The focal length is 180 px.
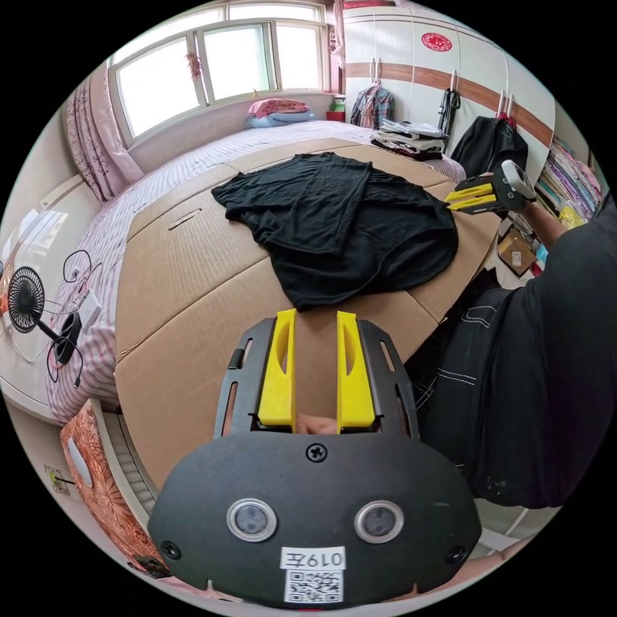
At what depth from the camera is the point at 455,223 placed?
0.364m

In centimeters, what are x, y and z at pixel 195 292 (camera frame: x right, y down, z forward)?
(-21.6, -3.7, 29.5)

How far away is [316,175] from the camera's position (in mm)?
475

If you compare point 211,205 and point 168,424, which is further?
point 211,205

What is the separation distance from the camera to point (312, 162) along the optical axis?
56.0 centimetres

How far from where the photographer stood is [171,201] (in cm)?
53.8

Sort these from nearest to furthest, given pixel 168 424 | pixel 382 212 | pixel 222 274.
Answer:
pixel 168 424 → pixel 222 274 → pixel 382 212

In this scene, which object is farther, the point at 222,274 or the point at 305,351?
the point at 222,274

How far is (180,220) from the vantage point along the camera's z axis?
0.441m

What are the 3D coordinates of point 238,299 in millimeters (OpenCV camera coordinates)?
(-120, -21, 282)

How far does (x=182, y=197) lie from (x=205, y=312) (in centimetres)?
63.4

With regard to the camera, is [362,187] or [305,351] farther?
[362,187]

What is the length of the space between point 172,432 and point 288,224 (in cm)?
42.1

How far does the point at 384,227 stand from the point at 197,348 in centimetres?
41.9

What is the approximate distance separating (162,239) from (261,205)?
321 mm

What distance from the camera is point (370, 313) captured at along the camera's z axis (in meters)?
0.267

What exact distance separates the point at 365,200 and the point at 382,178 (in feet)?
0.604

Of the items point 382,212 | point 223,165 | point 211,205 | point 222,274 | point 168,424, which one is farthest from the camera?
point 223,165

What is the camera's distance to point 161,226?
44.6 cm

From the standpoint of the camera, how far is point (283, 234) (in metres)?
0.330

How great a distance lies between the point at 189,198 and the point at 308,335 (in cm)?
70.5

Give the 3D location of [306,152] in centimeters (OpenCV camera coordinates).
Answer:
(-2.4, -74.9, 65.8)

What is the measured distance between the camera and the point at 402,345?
242 millimetres
